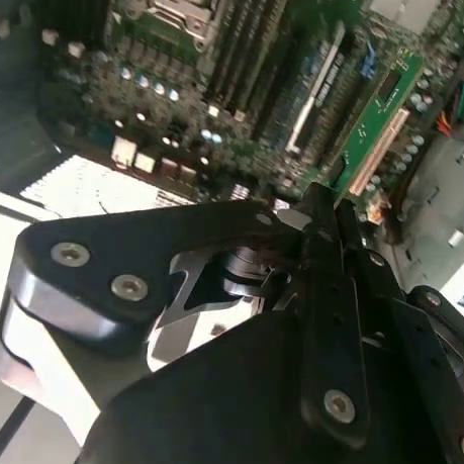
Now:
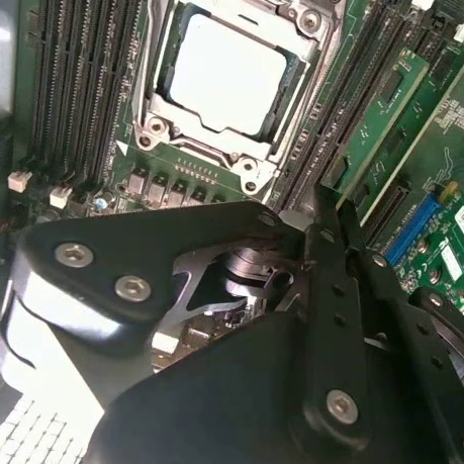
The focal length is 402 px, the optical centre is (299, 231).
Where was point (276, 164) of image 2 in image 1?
[215, 27]
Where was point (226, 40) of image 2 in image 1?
out of view
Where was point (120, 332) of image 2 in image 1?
on the gripper
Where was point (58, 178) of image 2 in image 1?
[74, 38]
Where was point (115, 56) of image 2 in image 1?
out of view
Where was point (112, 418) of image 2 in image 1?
on the gripper
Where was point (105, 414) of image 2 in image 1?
on the gripper
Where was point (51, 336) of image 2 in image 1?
on the gripper
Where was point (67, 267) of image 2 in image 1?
on the gripper
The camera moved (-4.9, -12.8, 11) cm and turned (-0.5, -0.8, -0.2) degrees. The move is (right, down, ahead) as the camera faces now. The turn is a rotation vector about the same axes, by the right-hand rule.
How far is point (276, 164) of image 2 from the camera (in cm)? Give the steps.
Match in image 1: (215, 27)
Lens distortion: small
Corrected for the turn = (215, 27) rotated by (0.5, 0.8, 0.2) degrees = (221, 23)
Shift in y = 23 - 164 = -141 px
Pixels from centre = 23 - 231 = -208 px
Depth = (focal length × move down - pixels from centre × move ahead) / shift = (402 × (-12.8) - (-208) × 11) / (-141) = (-5145.6 - (-2288)) / (-141) = -2857.6 / (-141) = 20.3 cm
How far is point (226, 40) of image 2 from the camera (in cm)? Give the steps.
Match in image 1: out of view, so can't triangulate
Depth by eye ≈ 16.4 cm
